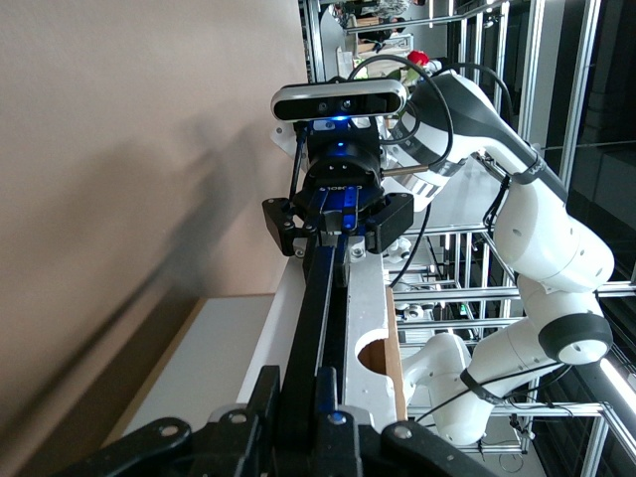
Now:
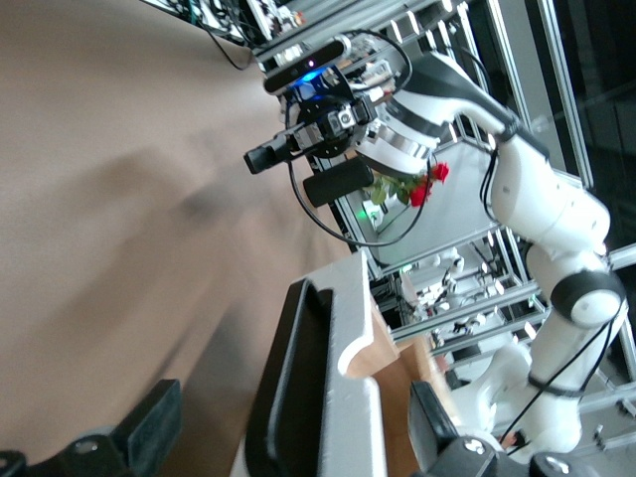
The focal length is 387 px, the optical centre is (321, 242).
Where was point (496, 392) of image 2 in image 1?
[421, 375]
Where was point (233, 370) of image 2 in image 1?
[181, 268]
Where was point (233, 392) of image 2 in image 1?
[175, 290]
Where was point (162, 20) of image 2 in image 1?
out of view
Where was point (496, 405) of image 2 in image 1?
[416, 387]
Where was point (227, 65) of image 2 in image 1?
out of view
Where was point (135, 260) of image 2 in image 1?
[106, 100]
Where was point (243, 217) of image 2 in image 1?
[236, 119]
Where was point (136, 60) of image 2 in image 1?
out of view
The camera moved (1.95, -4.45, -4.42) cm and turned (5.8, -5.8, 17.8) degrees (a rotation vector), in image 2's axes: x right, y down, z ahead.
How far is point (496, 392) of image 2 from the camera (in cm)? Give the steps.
Match in image 1: (421, 375)
Lens distortion: small
Corrected for the turn = (421, 375) rotated by (-5.8, 5.8, -17.8) degrees = (514, 379)
Shift in x = 514 − 496 = 18 px
Pixels from centre = 514 − 321 = 193 px
Depth = (focal length × move right − pixels from centre × move ahead) / shift = (387 × 1.95 − 193 × (-4.42)) / 18 = (754.65 − (-853.06)) / 18 = 1607.71 / 18 = 89.3 cm
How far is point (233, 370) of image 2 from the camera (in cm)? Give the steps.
Match in image 1: (181, 268)
Lens distortion: small
Corrected for the turn = (181, 268) rotated by (-5.8, 5.8, -17.8) degrees = (242, 341)
Shift in y = 341 − 370 = -29 px
Pixels from centre = 341 − 242 = 99 px
Depth = (focal length × move down − pixels from centre × move ahead) / shift = (387 × (-4.45) − 99 × (-4.42)) / (-29) = (-1722.15 − (-437.58)) / (-29) = -1284.57 / (-29) = 44.3 cm
